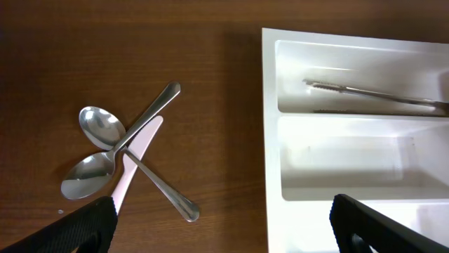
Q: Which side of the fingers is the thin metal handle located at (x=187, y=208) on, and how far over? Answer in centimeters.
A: left 4.6
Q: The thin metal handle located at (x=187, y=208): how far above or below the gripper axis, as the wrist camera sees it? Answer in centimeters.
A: down 14.3
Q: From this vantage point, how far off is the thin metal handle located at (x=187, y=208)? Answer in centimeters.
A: 28.4
